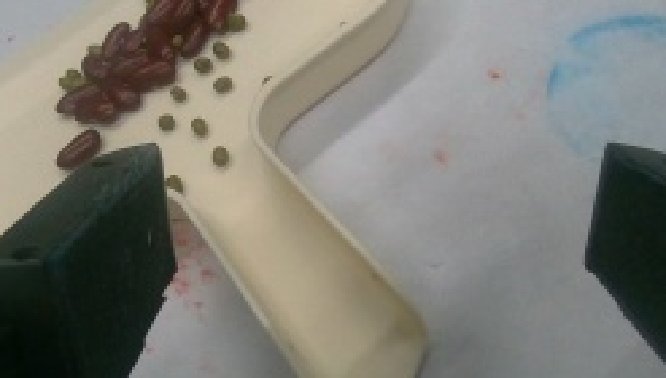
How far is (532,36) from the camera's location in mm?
165

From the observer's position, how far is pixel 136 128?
18.2 cm

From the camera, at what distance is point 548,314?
0.127 metres

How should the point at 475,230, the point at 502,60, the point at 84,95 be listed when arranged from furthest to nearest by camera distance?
the point at 84,95 > the point at 502,60 > the point at 475,230

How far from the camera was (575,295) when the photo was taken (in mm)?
128

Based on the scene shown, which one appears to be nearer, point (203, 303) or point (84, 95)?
point (203, 303)

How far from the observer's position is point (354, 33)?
0.162 metres

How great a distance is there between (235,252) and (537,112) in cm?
8.7

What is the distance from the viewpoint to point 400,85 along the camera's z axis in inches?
6.60

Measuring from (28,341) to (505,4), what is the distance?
0.499ft

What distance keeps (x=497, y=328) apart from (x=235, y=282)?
0.064m

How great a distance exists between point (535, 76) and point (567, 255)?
0.052 metres

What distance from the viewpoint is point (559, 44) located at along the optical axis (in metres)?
0.161

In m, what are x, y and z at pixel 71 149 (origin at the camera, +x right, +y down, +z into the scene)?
(-0.079, -0.012, 0.181)

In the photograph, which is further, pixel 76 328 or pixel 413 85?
pixel 413 85

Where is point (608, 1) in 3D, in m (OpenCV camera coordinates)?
(0.077, -0.053, 0.164)

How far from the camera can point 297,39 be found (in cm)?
18.5

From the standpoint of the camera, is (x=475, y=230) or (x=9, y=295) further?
(x=475, y=230)

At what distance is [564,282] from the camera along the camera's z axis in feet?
0.425

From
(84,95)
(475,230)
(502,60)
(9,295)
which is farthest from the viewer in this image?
(84,95)

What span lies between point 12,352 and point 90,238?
0.055ft

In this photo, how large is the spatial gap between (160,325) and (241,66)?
0.082 meters

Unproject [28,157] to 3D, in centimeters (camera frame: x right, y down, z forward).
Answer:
(-9.7, -1.0, 19.0)
